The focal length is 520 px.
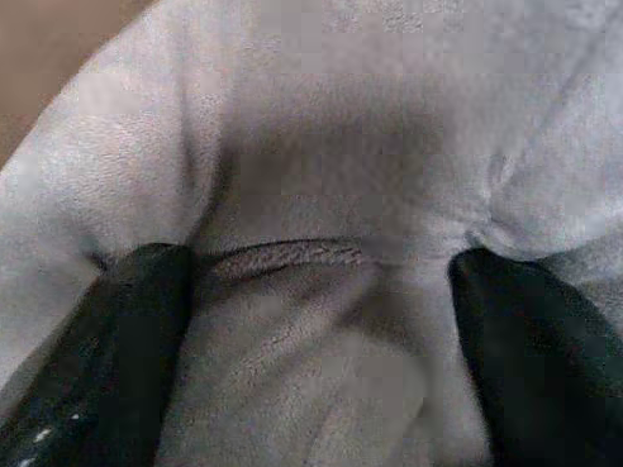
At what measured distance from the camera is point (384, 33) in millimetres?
76

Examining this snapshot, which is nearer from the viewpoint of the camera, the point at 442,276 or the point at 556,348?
the point at 556,348

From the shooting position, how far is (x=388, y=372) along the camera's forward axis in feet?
0.29

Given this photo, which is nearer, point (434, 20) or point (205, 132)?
point (434, 20)

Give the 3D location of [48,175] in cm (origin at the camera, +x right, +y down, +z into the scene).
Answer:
(-5.0, -1.1, 9.6)

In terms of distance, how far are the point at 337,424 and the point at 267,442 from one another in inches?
0.47

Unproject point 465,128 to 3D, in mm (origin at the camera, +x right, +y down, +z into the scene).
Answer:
(23, -16, 77)

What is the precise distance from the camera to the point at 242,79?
9.1 cm

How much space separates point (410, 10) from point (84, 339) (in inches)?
2.50

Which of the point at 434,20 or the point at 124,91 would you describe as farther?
the point at 124,91

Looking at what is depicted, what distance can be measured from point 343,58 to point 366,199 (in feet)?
0.08

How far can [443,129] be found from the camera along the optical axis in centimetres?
7.8

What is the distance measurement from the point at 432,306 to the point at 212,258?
0.04 meters

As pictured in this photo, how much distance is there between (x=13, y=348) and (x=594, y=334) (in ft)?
0.31

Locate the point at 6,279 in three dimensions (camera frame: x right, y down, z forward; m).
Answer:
(-0.058, 0.009, 0.096)

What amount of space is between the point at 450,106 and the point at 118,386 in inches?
2.41

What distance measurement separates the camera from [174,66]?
0.323ft

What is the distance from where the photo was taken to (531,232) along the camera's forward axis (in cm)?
8.1

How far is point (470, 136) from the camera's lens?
0.254 ft

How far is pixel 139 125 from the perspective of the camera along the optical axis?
0.10 metres

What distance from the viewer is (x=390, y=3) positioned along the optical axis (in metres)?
0.07
